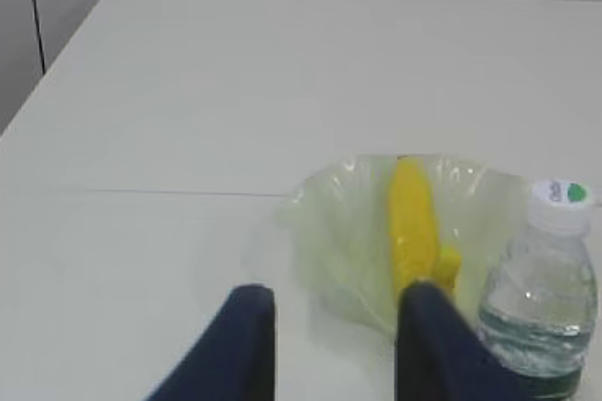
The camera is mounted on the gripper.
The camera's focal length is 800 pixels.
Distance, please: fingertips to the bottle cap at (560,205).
roughly 0.288m
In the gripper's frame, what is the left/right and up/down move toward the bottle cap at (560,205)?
right 0.110m, then down 0.099m
